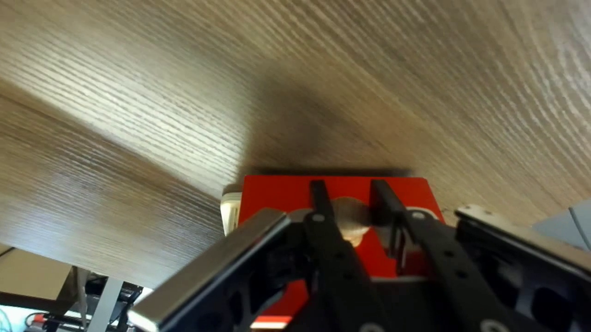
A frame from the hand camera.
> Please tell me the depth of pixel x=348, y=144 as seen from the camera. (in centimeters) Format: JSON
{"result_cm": 21.4}
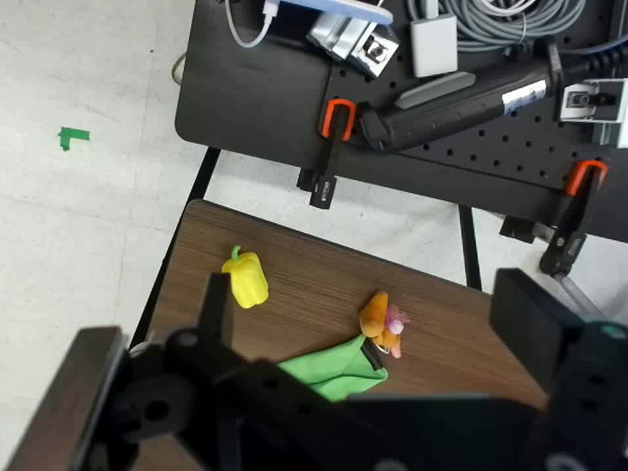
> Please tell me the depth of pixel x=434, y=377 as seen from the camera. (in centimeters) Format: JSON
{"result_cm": 65.2}
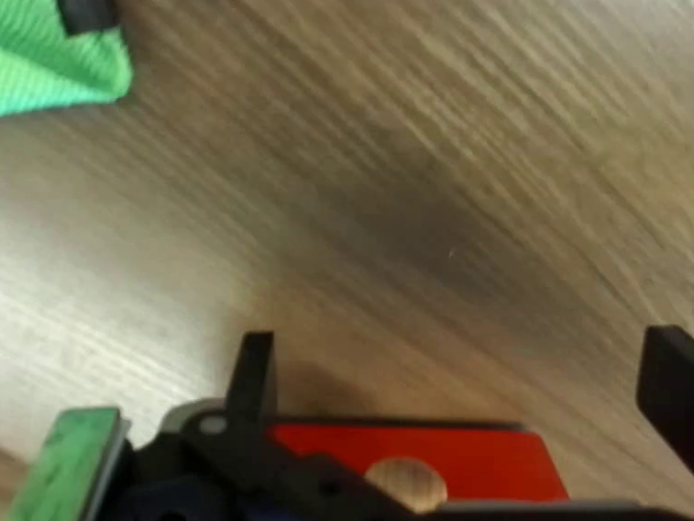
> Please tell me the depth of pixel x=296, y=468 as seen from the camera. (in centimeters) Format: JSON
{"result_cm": 9.4}
